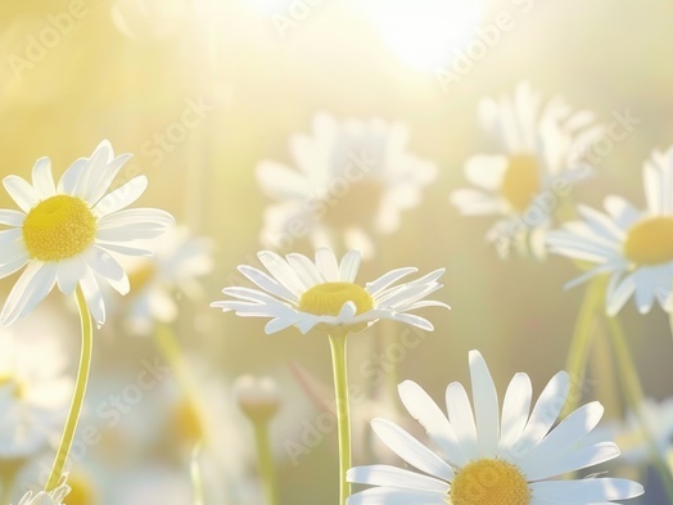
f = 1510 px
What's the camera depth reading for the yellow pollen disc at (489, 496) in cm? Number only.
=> 24.3
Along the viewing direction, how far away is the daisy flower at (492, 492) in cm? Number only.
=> 24.3
